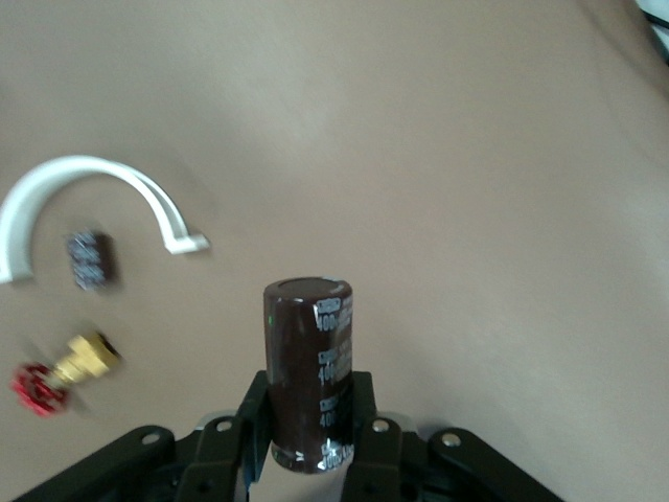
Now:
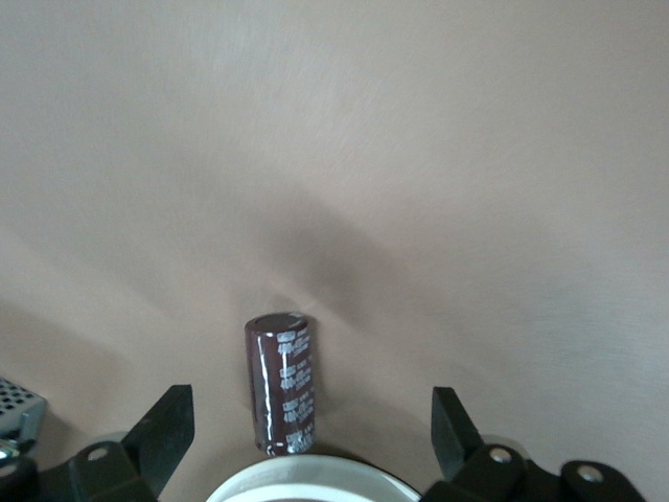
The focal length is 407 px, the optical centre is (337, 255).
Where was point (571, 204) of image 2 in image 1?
[266, 35]
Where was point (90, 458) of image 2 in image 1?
on the gripper
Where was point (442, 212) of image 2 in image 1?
[202, 27]
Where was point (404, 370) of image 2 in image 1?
[169, 116]
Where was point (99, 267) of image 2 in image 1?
[0, 20]
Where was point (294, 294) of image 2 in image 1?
[116, 60]
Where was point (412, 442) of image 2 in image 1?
[168, 162]
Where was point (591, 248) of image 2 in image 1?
[274, 61]
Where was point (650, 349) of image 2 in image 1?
[297, 123]
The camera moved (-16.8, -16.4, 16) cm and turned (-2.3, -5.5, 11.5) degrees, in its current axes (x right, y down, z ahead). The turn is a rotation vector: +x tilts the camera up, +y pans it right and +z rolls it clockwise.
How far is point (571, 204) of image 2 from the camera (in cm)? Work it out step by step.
In image 1: (266, 35)
Lens distortion: small
Corrected for the turn = (266, 35) rotated by (2.3, 5.5, -11.5) degrees = (260, 32)
Parallax in x = 260 - 571 = -311 px
Pixels from centre = 260 - 337 = -77 px
Depth = (focal length × move right - pixels from centre × move ahead) / parallax = (407 × (-16.8) - (-77) × 16) / (-311) = (-6837.6 - (-1232)) / (-311) = -5605.6 / (-311) = 18.0 cm
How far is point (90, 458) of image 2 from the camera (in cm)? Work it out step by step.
In image 1: it moves with the camera, so can't triangulate
Depth ≈ 10.2 cm
